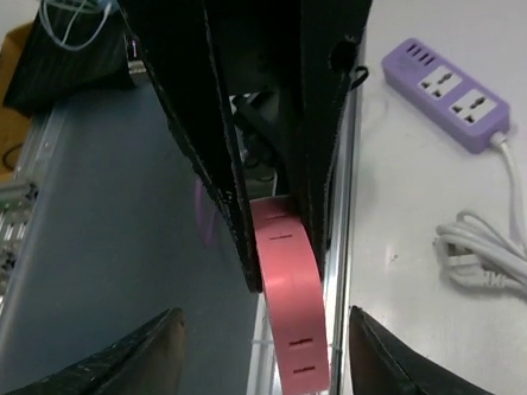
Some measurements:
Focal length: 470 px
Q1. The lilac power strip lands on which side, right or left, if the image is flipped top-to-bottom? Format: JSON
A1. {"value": "right"}

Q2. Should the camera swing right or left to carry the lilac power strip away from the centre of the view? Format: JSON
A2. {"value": "left"}

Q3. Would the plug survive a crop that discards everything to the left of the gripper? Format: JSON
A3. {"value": "yes"}

